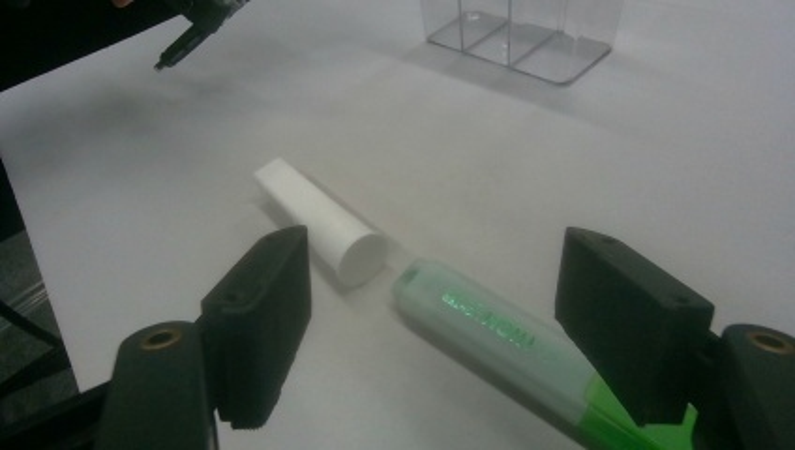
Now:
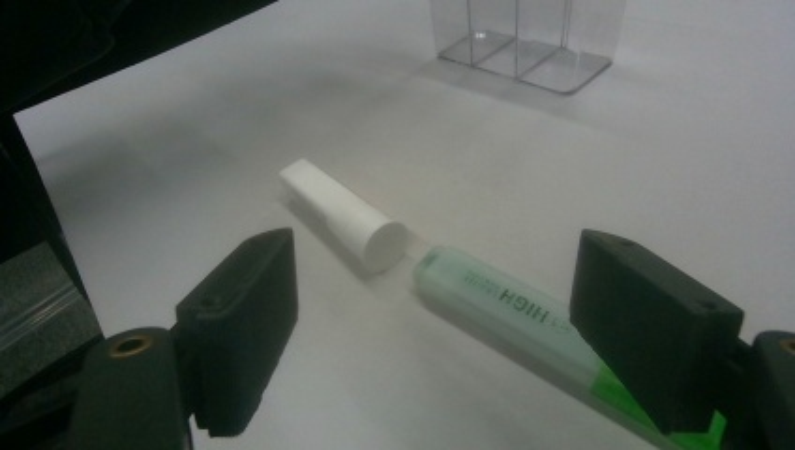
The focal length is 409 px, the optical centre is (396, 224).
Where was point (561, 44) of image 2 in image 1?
[558, 27]
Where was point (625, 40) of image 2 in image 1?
[626, 23]
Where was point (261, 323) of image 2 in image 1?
on the gripper
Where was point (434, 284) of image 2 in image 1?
[413, 302]
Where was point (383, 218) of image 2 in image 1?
[362, 228]
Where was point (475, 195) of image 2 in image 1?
[461, 199]
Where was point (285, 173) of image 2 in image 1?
[260, 174]
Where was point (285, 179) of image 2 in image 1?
[260, 180]
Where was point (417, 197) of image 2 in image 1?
[400, 200]
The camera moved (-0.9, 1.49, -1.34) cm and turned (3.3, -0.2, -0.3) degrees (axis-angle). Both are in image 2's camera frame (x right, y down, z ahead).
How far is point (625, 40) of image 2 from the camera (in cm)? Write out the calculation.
Same point in image 1: (626, 23)
Lens distortion: small
Corrected for the turn = (626, 23) rotated by (-3.3, 0.2, 0.3) degrees = (623, 52)
Parallax in y = 52 - 40 = 12 px
Pixels from centre = 52 - 224 = -172 px
Depth = (focal length * move down - pixels from centre * move ahead) / parallax = (409 * 1.49 - (-172) * (-1.34)) / 12 = (609.41 - 230.48) / 12 = 378.93 / 12 = 31.6 cm
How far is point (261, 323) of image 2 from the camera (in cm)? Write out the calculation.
Same point in image 1: it moves with the camera, so can't triangulate
Estimated depth ~ 7.5 cm
